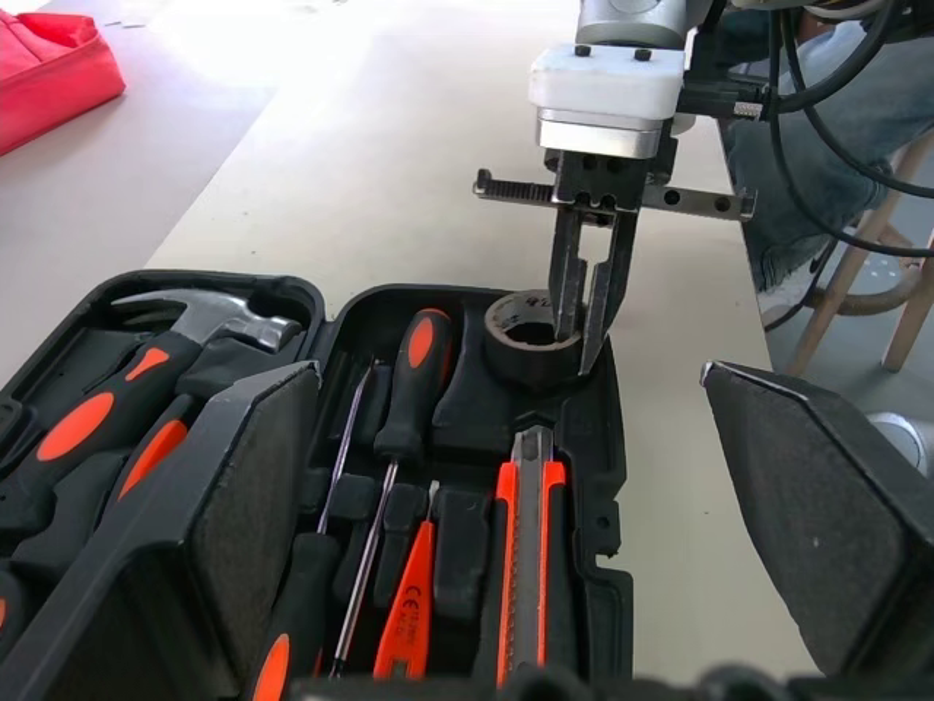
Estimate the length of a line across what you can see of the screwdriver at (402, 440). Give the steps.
Actual size ≈ 16.3 cm
Endpoints: (345, 663), (436, 310)
Size in pixels = sqrt((436 - 345)^2 + (663 - 310)^2) = 365 px
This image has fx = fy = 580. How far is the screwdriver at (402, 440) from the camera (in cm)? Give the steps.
Distance from the camera = focal length * actual size / size in pixels = 580 * 16.3 / 365 = 25.9 cm
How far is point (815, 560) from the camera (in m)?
0.071
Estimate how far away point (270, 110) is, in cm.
49.3
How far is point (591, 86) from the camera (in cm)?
18.2
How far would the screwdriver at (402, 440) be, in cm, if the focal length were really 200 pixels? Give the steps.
Distance from the camera = focal length * actual size / size in pixels = 200 * 16.3 / 365 = 8.9 cm
